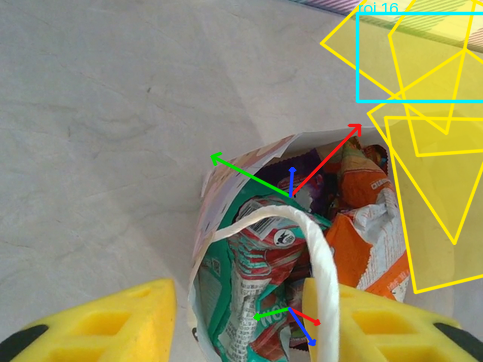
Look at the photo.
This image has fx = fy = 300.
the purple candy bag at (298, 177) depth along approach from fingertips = 14 centimeters
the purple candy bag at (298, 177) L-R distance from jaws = right: 5 centimeters
